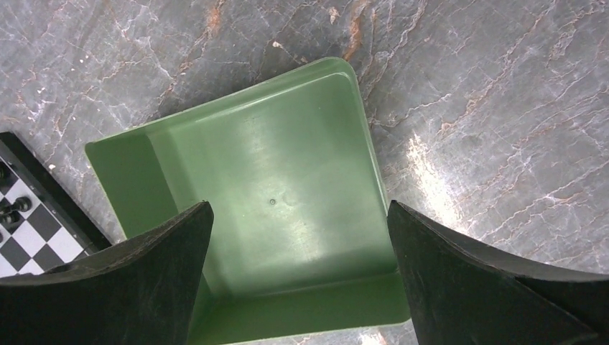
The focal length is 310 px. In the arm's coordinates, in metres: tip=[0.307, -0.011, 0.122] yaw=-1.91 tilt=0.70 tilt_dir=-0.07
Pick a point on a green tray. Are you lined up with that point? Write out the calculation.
Green tray: at (265, 152)
Where the gripper would land, going straight down: (329, 167)
Gap right in the image ~ -0.054 m
Gap up in the image ~ 0.012 m
Image right, in the arm's axes = (cos(yaw), sin(yaw)) = (cos(-1.91), sin(-1.91)) = (-0.333, -0.943)
Image up, in the arm's axes = (-sin(yaw), cos(yaw)) = (0.943, -0.333)
Move = gap right * image right + gap up * image up = -0.054 * (-0.333, -0.943) + 0.012 * (0.943, -0.333) = (0.029, 0.047) m
Goal = tip + move = (0.307, -0.011) + (0.029, 0.047) = (0.336, 0.036) m
Length of the move = sqrt(0.029**2 + 0.047**2) = 0.055 m
Lined up (within 0.02 m)? 0.055 >= 0.02, so no
